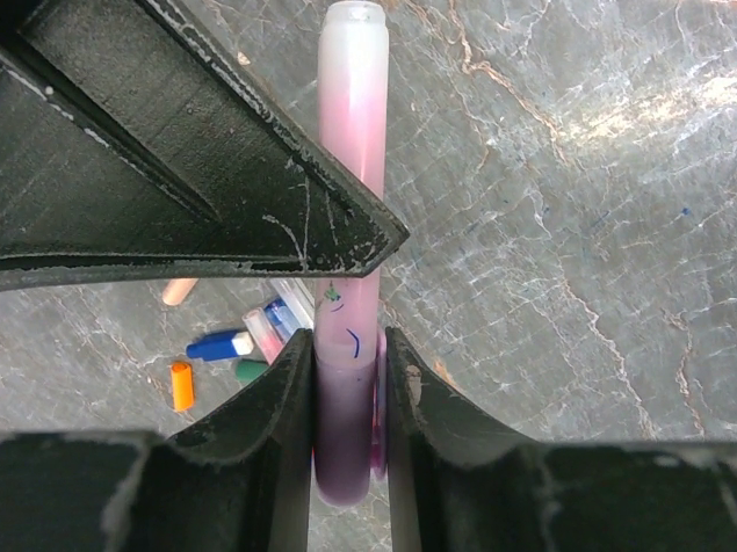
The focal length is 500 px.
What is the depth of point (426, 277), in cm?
26.3
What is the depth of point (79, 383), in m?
0.342
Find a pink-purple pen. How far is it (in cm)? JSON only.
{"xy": [354, 46], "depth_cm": 9.8}
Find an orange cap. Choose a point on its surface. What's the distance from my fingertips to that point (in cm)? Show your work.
Where the fingertips would meet: at (350, 338), depth ≈ 14.9 cm
Orange cap: at (183, 396), depth ≈ 31.8 cm
Ahead = object depth - fingertip depth = 31.8 - 14.9 = 16.9 cm
Right of the fingertips ≈ -10.8 cm
Down from the fingertips ≈ 5.8 cm
Total distance = √(ahead² + right² + down²) = √(16.9² + (-10.8)² + 5.8²) = 20.9 cm
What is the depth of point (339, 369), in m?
0.116
